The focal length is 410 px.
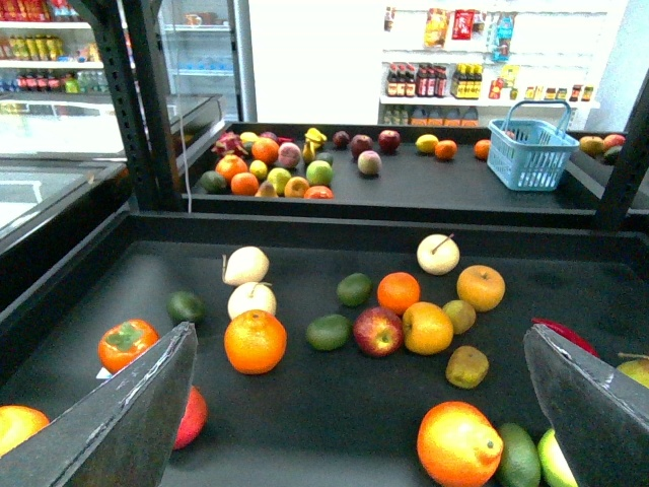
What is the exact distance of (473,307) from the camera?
29.32 inches

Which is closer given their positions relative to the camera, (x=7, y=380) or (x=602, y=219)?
(x=7, y=380)

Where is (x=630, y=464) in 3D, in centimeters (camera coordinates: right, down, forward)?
(5.6, 3.9, 7.3)

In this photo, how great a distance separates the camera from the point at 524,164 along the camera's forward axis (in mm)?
1377

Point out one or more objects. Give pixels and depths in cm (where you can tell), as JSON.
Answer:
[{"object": "red apple", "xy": [378, 331], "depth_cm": 66.5}, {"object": "blue basket", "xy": [530, 144]}]

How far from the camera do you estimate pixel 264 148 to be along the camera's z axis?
1.608 m

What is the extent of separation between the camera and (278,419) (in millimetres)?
582

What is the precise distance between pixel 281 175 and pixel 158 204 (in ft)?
1.429

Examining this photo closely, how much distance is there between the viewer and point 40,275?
2.678 feet

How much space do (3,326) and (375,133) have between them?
5.554ft

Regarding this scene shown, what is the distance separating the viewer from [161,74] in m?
0.889

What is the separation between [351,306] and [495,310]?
0.285m

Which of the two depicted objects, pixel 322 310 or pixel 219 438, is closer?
pixel 219 438

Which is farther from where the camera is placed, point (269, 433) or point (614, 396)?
point (269, 433)

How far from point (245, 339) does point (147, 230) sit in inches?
20.74

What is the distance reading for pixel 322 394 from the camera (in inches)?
24.40

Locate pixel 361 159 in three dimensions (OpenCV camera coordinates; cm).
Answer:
(14.0, -33.7, 154.0)

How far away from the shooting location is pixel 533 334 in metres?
0.096
